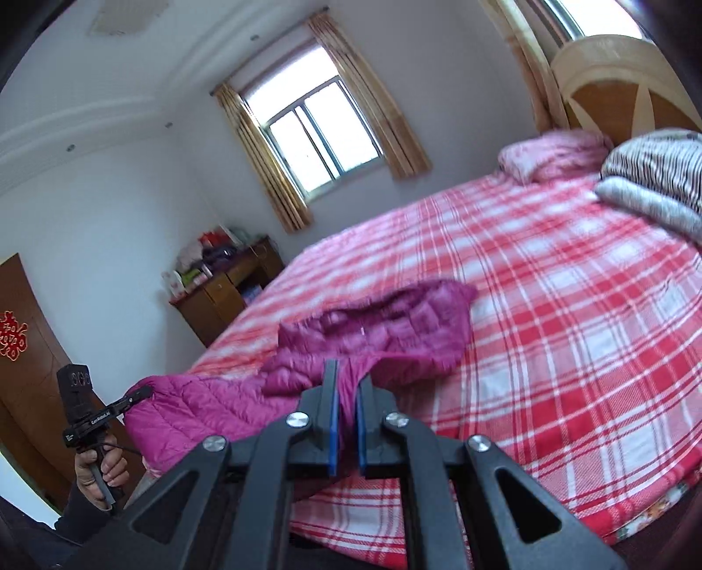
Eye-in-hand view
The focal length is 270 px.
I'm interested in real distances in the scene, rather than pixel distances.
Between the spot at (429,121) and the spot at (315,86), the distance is 110 cm.
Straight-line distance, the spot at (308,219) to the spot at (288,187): 38 cm.
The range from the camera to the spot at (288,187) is 241 cm.
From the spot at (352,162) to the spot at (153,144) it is 229 cm.
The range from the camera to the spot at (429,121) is 176 cm.
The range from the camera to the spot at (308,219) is 253 cm.
